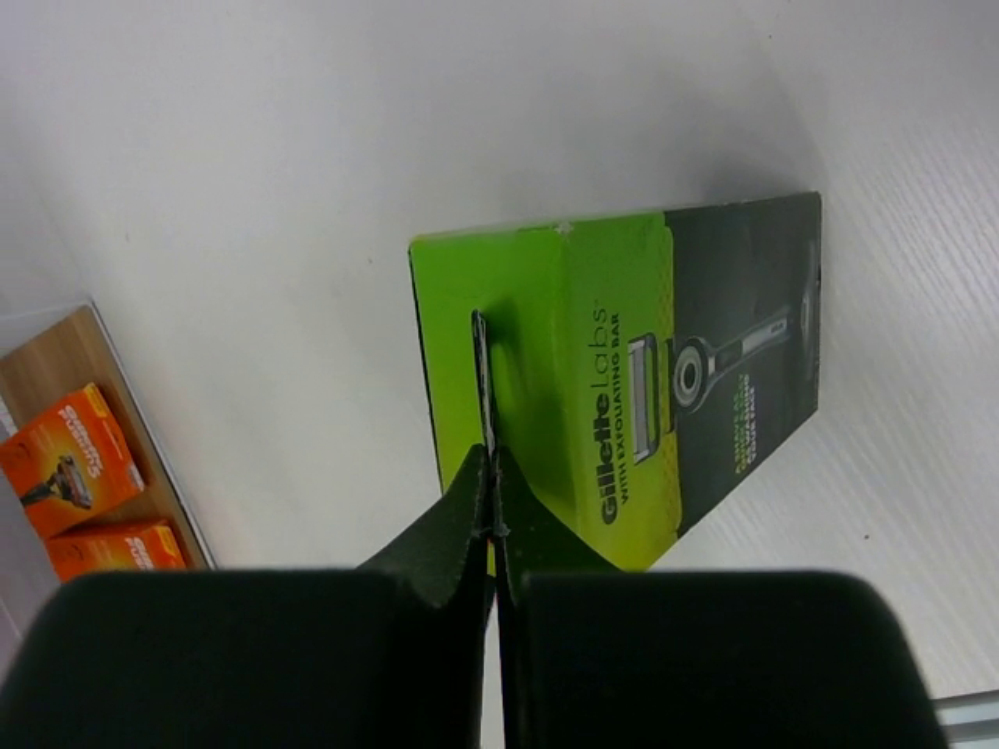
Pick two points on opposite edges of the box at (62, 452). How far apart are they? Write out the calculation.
True size ≈ 9.9 cm
Edges: (42, 415), (97, 514)
Size in the image = √((97 − 42)² + (514 − 415)²) = 113 px
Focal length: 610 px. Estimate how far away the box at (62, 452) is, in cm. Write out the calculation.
Depth = focal length × true size / size in the image = 610 × 9.9 / 113 = 53.4 cm
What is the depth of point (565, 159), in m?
0.310
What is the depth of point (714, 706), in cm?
2.9
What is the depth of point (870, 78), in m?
0.247
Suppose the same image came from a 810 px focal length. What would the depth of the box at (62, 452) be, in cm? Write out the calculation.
Depth = focal length × true size / size in the image = 810 × 9.9 / 113 = 71.0 cm
